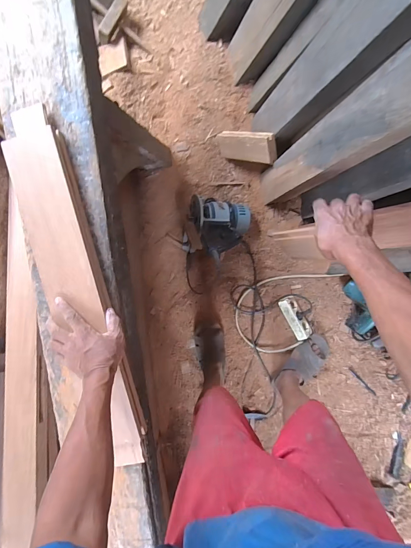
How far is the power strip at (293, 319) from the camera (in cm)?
112.2
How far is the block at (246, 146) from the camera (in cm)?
101.5
